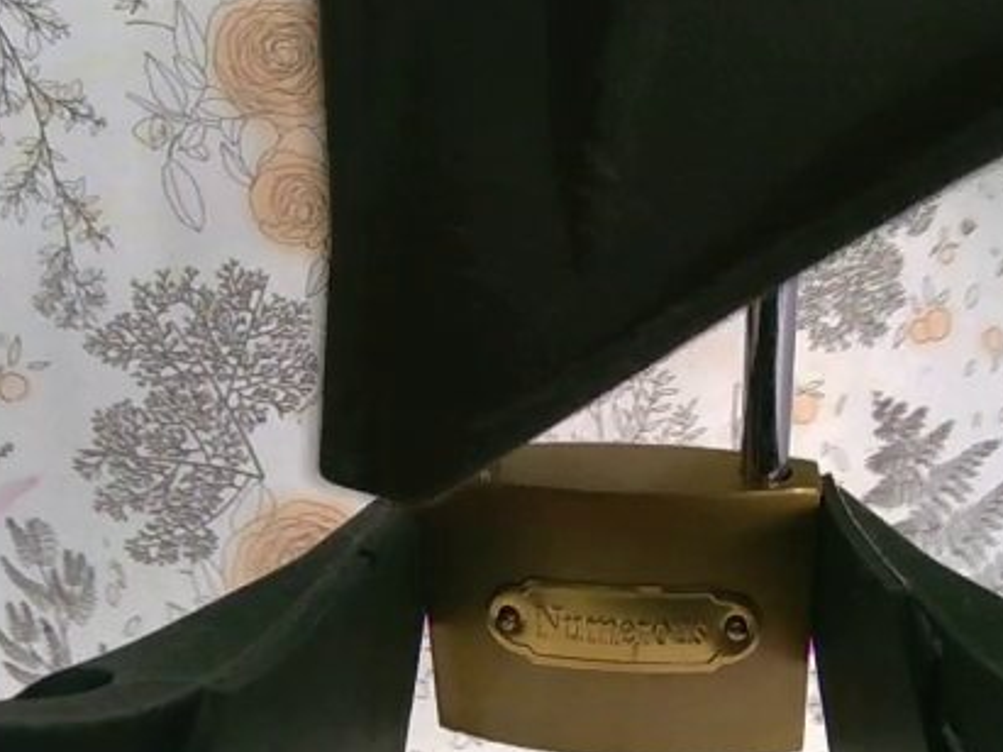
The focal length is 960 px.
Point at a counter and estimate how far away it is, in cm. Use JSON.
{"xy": [67, 155], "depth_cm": 25.7}
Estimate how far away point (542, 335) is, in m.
0.083
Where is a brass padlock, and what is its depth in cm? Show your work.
Location: (618, 626)
Opposite edges: (420, 524), (813, 524)
Apparent size = 813 - 420 = 393 px
Real size ≈ 5.4 cm
Depth = focal length * real size / apparent size = 960 * 5.4 / 393 = 13.2 cm
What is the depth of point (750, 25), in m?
0.070
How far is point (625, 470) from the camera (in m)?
0.133
